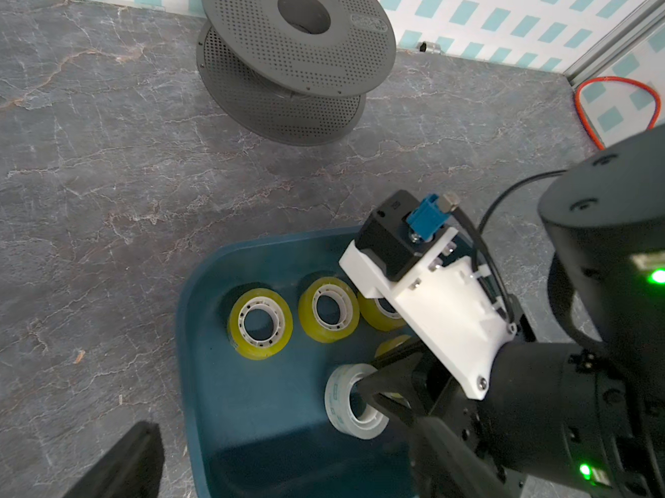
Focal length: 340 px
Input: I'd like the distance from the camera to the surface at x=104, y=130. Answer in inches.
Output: 10.6 inches.
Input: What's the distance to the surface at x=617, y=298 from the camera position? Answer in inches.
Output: 4.2 inches.
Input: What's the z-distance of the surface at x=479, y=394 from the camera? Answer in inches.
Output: 6.7 inches.
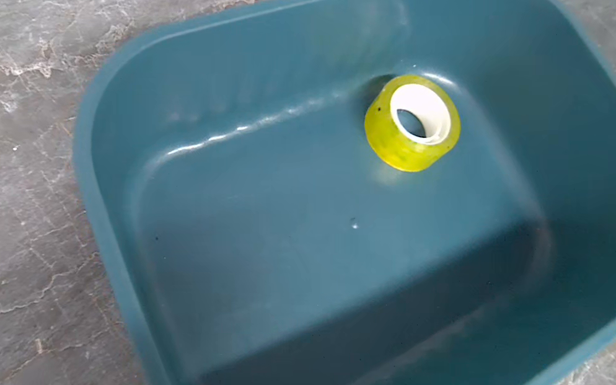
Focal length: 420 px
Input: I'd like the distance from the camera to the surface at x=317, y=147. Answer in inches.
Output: 9.2 inches.
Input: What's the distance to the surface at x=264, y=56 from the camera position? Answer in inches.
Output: 7.6 inches.
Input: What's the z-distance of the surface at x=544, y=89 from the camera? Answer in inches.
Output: 10.0 inches.
